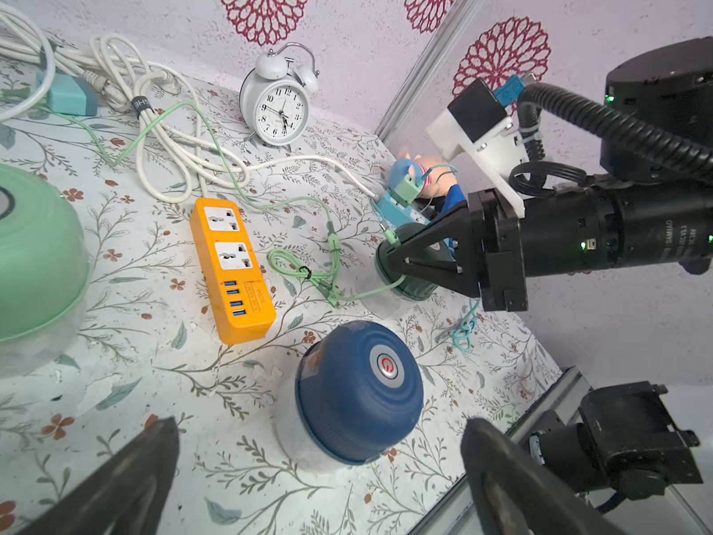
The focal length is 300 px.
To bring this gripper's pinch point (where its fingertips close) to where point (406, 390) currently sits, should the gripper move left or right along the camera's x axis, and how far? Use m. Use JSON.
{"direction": "right", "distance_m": 0.042}

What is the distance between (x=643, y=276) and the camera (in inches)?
23.08

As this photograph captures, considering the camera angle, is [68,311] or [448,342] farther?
[448,342]

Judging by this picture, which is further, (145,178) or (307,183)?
(307,183)

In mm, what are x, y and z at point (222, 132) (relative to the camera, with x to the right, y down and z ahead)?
(-219, -204, 462)

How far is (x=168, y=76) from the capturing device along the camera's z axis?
1.412ft

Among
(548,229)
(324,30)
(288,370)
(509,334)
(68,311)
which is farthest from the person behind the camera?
(324,30)

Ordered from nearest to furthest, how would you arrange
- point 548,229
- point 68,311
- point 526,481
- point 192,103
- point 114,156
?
point 526,481 < point 68,311 < point 548,229 < point 114,156 < point 192,103

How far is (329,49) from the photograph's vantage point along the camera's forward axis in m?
0.671

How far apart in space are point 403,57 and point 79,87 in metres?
0.721

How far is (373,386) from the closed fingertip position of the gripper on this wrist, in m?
0.105

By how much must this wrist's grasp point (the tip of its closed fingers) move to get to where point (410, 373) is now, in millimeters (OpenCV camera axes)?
(47, 22, 126)

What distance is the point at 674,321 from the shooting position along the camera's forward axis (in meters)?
0.569

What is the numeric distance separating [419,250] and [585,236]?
11.0 centimetres

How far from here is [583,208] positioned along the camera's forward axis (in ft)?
0.708

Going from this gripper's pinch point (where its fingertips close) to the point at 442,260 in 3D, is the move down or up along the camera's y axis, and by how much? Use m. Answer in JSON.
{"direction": "up", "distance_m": 0.056}

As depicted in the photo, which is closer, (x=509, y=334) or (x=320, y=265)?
(x=320, y=265)

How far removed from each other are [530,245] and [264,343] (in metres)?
0.240

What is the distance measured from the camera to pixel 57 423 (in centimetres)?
17.5

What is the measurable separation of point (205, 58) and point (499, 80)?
2.153ft

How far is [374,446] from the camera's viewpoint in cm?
19.7

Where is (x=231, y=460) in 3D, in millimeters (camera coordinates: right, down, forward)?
(-95, 137, 219)

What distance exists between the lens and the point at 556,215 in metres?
0.220

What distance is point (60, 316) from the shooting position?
0.497 ft

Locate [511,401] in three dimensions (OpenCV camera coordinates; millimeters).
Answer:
(220, 181, 457)

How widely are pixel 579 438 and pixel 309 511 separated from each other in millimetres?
319

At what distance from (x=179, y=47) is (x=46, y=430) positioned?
0.599 m
